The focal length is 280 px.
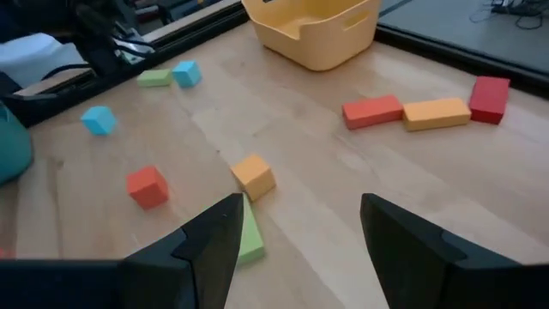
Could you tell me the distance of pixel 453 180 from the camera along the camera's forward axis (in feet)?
0.815

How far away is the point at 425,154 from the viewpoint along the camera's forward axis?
27.3cm

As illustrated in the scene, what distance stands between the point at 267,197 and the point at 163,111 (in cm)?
24.1

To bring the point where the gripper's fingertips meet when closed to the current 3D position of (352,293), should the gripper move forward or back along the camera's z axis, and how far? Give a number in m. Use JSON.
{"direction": "forward", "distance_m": 0.096}

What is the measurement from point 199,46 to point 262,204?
0.404 metres

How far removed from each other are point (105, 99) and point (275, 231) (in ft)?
1.358

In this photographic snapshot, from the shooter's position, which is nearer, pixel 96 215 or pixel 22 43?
pixel 96 215

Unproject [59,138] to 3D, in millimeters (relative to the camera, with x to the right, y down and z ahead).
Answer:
(-335, -27, 429)

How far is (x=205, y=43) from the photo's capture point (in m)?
0.556

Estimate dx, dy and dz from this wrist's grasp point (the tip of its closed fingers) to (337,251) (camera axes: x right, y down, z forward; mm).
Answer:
(40, 60, 118)

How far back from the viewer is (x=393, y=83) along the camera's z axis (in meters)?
0.355

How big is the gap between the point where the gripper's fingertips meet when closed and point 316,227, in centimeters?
14.6

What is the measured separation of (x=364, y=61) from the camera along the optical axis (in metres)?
0.402

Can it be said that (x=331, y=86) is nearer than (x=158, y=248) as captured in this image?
No

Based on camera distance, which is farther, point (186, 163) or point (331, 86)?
point (331, 86)

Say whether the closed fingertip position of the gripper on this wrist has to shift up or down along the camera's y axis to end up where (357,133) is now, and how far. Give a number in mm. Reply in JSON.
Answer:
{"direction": "up", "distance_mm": 43}

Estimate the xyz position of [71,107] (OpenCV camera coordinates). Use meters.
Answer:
(-0.359, -0.085, 0.487)

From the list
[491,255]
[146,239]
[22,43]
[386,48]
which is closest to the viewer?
[491,255]

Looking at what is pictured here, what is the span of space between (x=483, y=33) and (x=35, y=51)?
8.869 feet

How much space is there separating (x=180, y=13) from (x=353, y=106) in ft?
7.040

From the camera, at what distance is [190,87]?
0.450 m

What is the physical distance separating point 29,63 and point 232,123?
6.045 ft

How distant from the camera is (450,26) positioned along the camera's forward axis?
1.923m

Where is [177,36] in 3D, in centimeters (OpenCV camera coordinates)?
(-20.0, -24.2, 56.5)

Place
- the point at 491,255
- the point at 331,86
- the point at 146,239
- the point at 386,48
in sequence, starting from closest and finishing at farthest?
the point at 491,255 → the point at 146,239 → the point at 331,86 → the point at 386,48

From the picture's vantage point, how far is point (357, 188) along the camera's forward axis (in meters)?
0.264

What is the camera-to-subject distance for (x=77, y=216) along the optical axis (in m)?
0.312
